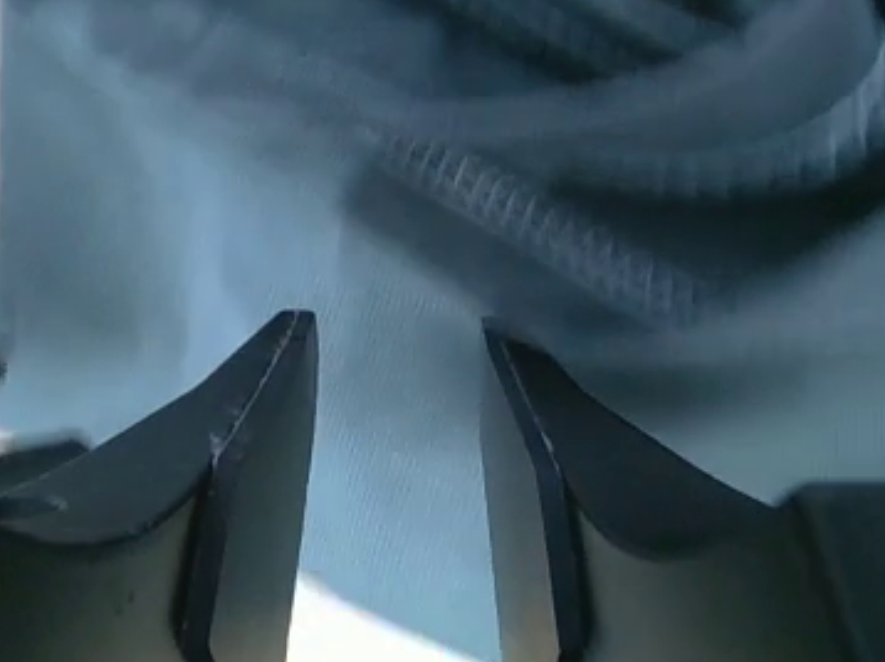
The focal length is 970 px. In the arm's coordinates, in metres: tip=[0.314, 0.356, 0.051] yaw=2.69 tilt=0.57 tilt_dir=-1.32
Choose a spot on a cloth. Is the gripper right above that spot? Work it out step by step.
Cloth: pixel (409, 28)
Where the gripper would land: (418, 296)
Gap right in the image ≈ -0.002 m
Gap up in the image ≈ 0.043 m
Image right, in the arm's axes = (cos(yaw), sin(yaw)) = (cos(2.69), sin(2.69)) = (-0.900, 0.436)
Image up, in the arm's axes = (-sin(yaw), cos(yaw)) = (-0.436, -0.900)
Move = gap right · image right + gap up · image up = -0.002 · (-0.900, 0.436) + 0.043 · (-0.436, -0.900) = (-0.017, -0.040) m
New position = tip + move = (0.314, 0.356) + (-0.017, -0.040) = (0.297, 0.316) m
Distance to move = √((-0.017)² + (-0.040)²) = 0.043 m
Lined up (within 0.02 m)? 0.043 ≥ 0.02, so no
